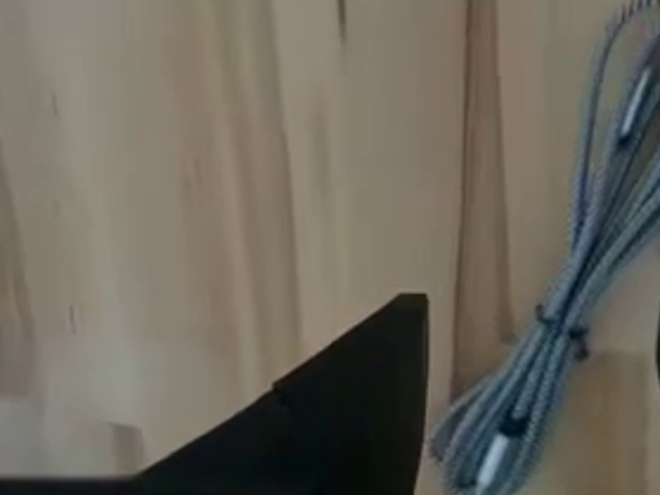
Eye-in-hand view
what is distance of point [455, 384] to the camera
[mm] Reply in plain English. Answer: The camera sees point [455, 384] at a depth of 238 mm.
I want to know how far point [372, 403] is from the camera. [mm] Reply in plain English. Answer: In this image, the depth of point [372, 403] is roughly 75 mm.
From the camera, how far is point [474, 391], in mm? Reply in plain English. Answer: Looking through the camera, point [474, 391] is about 235 mm away.
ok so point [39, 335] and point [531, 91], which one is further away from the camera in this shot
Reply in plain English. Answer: Measured from the camera, the farther of point [39, 335] and point [531, 91] is point [39, 335].
